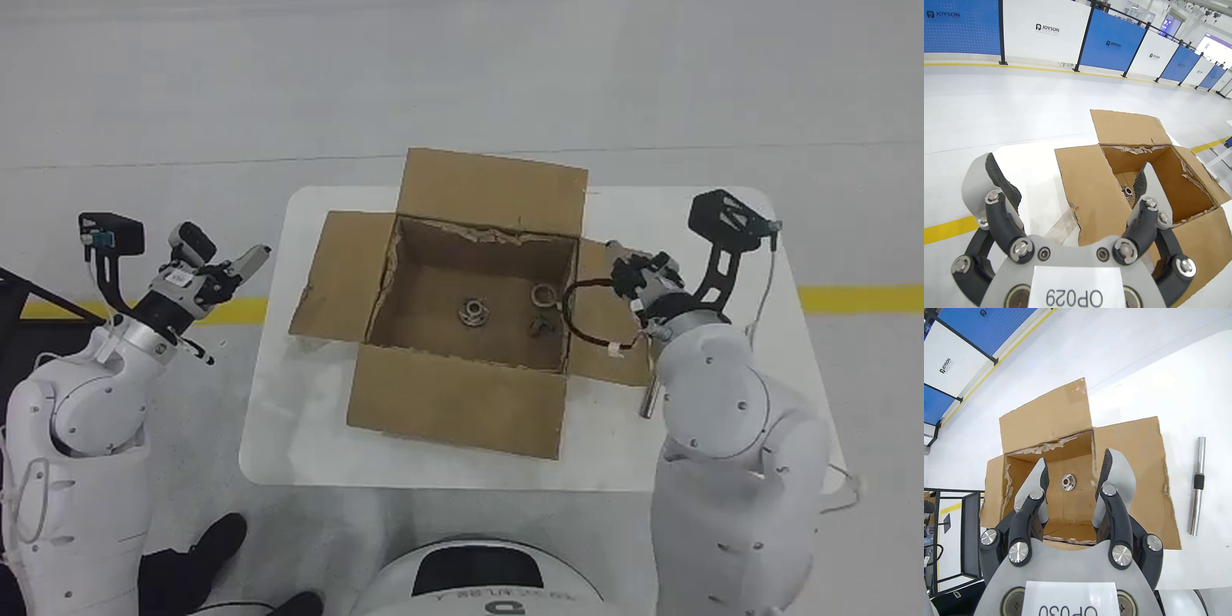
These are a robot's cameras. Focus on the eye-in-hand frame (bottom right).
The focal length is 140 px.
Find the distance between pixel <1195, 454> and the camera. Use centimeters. 33.1 cm
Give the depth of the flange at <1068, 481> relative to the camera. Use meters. 0.478 m
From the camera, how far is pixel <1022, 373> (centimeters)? 196.9 cm
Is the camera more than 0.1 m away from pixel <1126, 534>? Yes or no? no
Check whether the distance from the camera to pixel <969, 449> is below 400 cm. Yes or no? yes
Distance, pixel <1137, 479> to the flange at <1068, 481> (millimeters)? 277 mm
